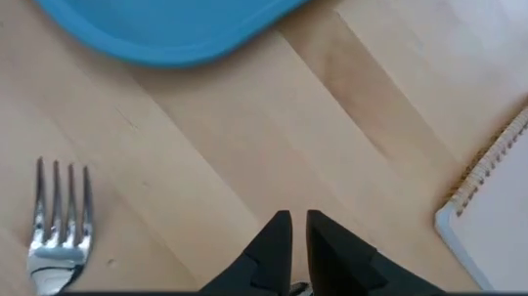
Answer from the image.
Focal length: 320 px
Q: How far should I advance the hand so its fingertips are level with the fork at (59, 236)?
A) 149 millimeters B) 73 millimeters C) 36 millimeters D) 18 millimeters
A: C
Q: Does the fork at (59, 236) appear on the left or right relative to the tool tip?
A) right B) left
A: B
